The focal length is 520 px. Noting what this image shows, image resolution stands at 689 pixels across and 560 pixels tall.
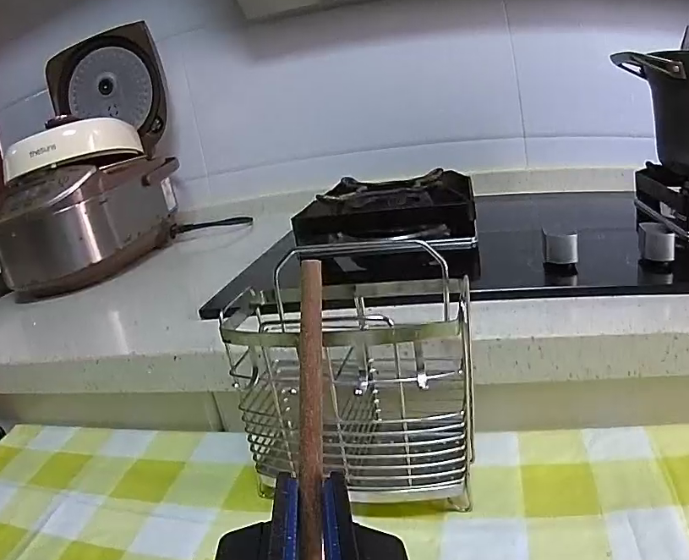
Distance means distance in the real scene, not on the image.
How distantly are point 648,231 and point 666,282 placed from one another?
0.054m

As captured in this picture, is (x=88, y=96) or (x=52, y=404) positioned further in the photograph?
(x=88, y=96)

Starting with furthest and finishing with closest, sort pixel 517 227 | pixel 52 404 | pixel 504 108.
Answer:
pixel 504 108
pixel 517 227
pixel 52 404

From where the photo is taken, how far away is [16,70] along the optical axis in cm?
100.0

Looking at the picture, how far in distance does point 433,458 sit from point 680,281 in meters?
0.286

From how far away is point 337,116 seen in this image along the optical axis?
3.036 feet

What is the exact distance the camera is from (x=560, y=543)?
284 mm

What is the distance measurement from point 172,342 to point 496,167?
0.674m

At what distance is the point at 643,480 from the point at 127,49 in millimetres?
1022

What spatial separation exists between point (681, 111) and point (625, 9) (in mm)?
379

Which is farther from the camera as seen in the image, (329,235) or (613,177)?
(613,177)

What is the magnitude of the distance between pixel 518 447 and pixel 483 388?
0.187 ft

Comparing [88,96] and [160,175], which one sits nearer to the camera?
[160,175]

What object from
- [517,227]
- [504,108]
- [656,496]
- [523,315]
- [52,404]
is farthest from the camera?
[504,108]

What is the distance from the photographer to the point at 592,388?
374 millimetres

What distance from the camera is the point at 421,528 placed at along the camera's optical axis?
1.052 ft

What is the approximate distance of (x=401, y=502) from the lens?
347 millimetres

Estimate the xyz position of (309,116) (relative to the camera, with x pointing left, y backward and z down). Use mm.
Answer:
(60, -936, -305)

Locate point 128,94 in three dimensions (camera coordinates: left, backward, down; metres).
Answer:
(0.407, -0.911, -0.375)

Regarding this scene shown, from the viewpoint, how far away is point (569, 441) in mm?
380

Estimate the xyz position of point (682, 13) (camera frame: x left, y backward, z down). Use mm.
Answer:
(-620, -718, -514)

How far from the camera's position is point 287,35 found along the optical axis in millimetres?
888

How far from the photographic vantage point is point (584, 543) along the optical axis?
279 millimetres
